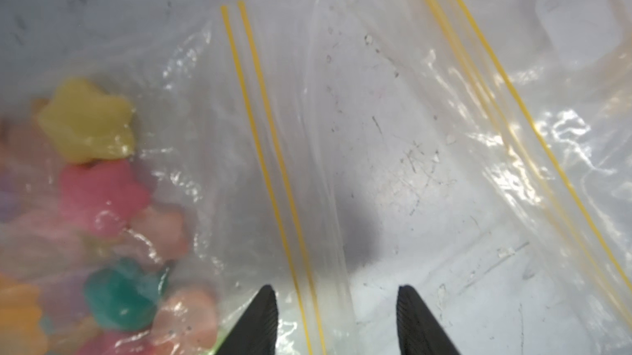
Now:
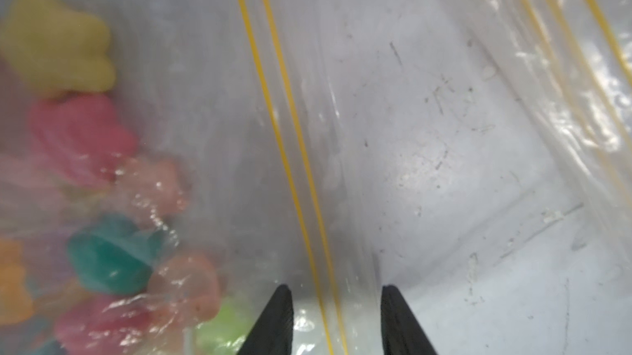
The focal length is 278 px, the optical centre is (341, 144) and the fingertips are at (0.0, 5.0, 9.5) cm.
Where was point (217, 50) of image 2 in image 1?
[223, 122]
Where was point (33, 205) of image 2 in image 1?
[56, 254]
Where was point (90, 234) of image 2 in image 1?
[106, 277]
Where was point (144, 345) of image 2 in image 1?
out of view
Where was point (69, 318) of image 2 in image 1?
[83, 354]
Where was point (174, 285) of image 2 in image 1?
[177, 320]
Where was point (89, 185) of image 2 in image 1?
[107, 235]
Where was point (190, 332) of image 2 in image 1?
out of view
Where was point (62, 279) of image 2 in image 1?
[77, 319]
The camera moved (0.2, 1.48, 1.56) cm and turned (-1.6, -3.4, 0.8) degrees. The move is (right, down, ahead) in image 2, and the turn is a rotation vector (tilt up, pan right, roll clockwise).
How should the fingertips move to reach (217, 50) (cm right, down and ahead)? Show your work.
Match in image 1: (223, 122)
Lens distortion: small
With the camera's turn undone = (223, 122) rotated by (1.6, 3.4, -0.8) degrees = (241, 116)
Shift in y = 116 - 50 = 66 px
Pixels from centre = 116 - 144 = -28 px
Depth = (focal length × move down - pixels from centre × move ahead) / shift = (278 × 1.48 - (-28) × 1.56) / 66 = (411.44 - (-43.68)) / 66 = 455.12 / 66 = 6.9 cm
Right of the camera = (x - centre x) × depth / focal length = (217 - 341) × 6.9 / 278 = -3.1 cm
Down from the camera = (y - centre y) × depth / focal length = (50 - 144) × 6.9 / 278 = -2.3 cm
Offset = (right, down, depth) - fingertips = (-3.1, -2.3, 6.9) - (0.0, 5.0, 9.5) = (-3.1, -7.3, -2.6) cm
Between the fingers? no
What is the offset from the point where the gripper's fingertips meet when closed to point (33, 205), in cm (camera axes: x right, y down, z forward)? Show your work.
Match in image 1: (56, 254)
Lens distortion: small
With the camera's turn undone = (56, 254) rotated by (1.6, 3.4, -0.8) degrees = (92, 243)
Shift in x = 92 - 33 = 59 px
Pixels from centre = 92 - 341 = -249 px
Depth = (focal length × move right - pixels from centre × move ahead) / shift = (278 × 0.2 - (-249) × 1.56) / 59 = (55.6 - (-388.44)) / 59 = 444.04 / 59 = 7.5 cm
Right of the camera ≈ -8.4 cm
Down from the camera ≈ 1.5 cm
Offset = (right, down, depth) - fingertips = (-8.4, 1.5, 7.5) - (0.0, 5.0, 9.5) = (-8.4, -3.5, -2.0) cm
Between the fingers? no
